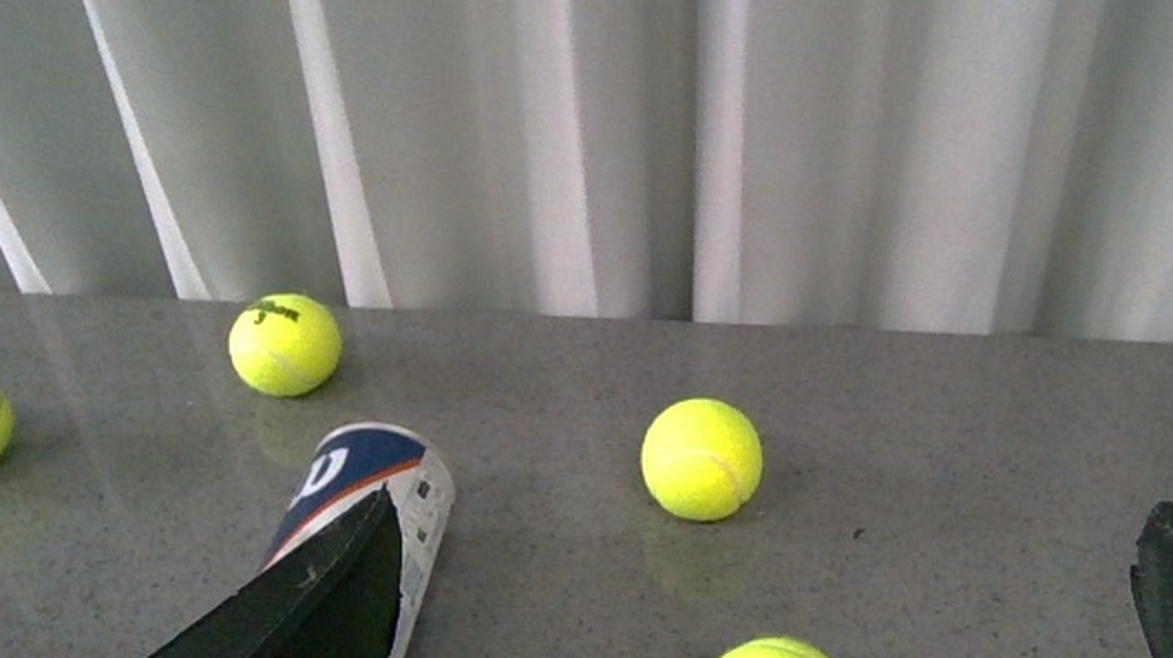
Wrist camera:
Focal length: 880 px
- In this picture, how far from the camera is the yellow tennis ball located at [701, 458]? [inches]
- 16.8 inches
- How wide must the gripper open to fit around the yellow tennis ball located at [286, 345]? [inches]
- 2.5 inches
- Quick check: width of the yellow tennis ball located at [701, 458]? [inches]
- 2.4 inches
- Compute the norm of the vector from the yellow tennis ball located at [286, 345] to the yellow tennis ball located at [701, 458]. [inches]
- 10.7 inches
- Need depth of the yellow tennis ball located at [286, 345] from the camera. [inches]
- 20.8 inches
